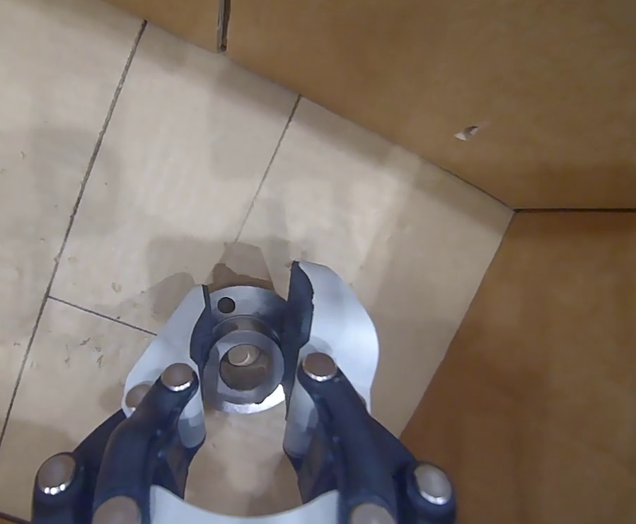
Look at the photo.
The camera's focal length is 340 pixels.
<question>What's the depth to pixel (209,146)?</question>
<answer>about 5.1 in</answer>
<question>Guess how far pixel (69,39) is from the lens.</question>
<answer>about 4.4 in</answer>
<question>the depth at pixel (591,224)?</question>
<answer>about 5.3 in</answer>
